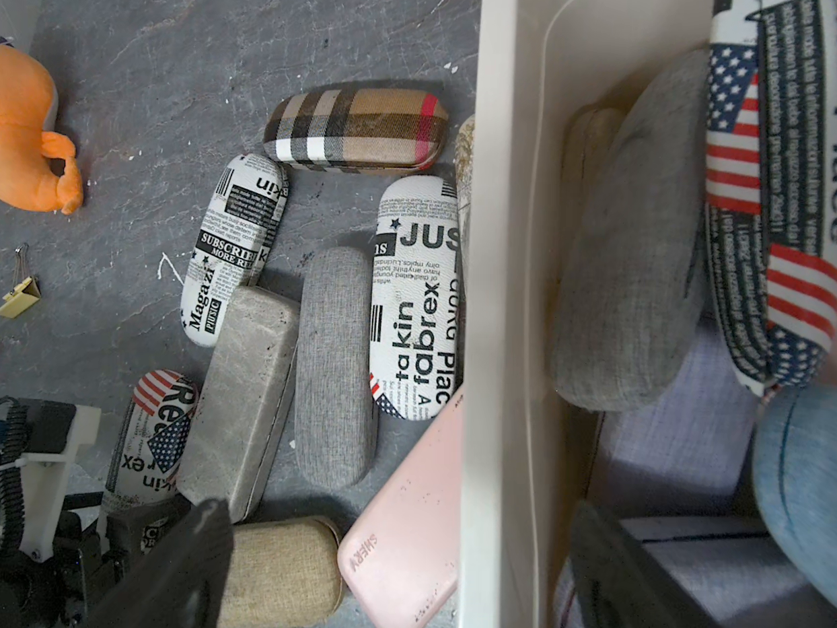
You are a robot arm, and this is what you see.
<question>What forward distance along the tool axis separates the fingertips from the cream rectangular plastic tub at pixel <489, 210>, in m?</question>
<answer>0.080 m.</answer>
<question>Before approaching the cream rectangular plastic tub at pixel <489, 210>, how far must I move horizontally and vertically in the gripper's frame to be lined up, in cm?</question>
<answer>Right 2.7 cm / up 3.5 cm.</answer>
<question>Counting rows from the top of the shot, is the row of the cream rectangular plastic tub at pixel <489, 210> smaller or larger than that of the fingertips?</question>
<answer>Smaller.</answer>
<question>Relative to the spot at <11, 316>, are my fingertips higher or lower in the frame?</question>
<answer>Lower.</answer>
